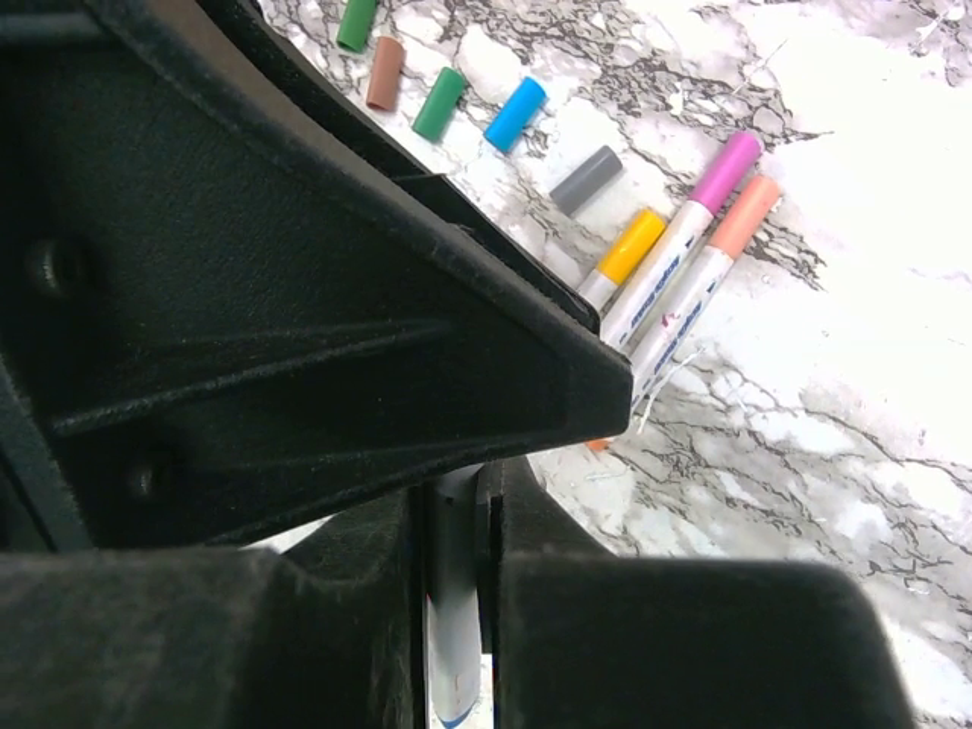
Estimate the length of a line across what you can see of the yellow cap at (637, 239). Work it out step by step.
True size ≈ 3.0 cm
Edge pixels: (607, 277), (656, 216)
Apparent size = √((656 − 607)² + (277 − 216)²) = 78 px
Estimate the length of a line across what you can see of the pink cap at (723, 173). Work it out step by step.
True size ≈ 3.1 cm
Edge pixels: (702, 204), (753, 134)
Apparent size = √((753 − 702)² + (204 − 134)²) = 87 px
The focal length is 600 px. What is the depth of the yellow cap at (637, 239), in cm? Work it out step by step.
Depth = focal length × true size / apparent size = 600 × 3.0 / 78 = 23.1 cm
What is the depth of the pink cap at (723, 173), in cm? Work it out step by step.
Depth = focal length × true size / apparent size = 600 × 3.1 / 87 = 21.4 cm
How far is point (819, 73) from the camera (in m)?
0.221
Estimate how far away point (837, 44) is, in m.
0.219
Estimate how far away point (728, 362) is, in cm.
23.5
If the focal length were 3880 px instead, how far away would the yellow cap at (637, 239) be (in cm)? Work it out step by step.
Depth = focal length × true size / apparent size = 3880 × 3.0 / 78 = 149.2 cm
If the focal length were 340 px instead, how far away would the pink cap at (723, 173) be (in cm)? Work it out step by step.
Depth = focal length × true size / apparent size = 340 × 3.1 / 87 = 12.1 cm
